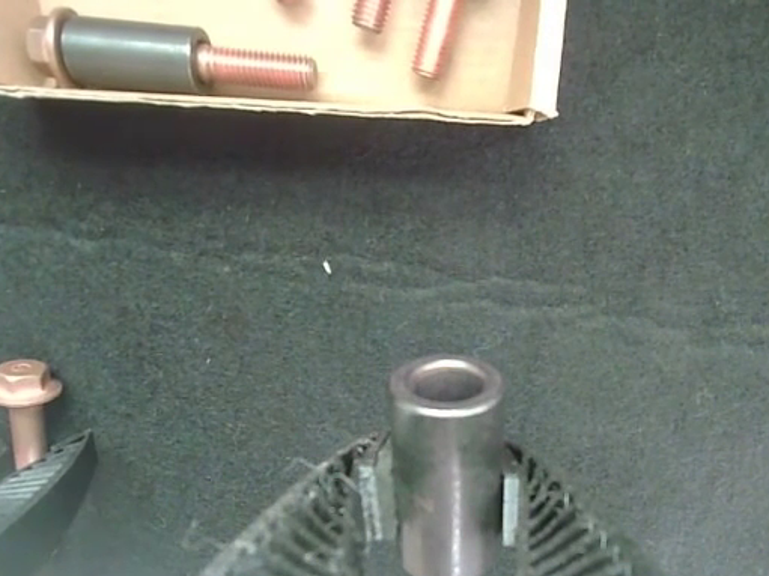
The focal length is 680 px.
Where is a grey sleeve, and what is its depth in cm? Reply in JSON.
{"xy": [446, 468], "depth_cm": 11.4}
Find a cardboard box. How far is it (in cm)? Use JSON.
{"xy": [285, 101], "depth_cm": 17.8}
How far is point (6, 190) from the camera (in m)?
0.210
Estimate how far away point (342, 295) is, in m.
0.223
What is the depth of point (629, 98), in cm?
20.5
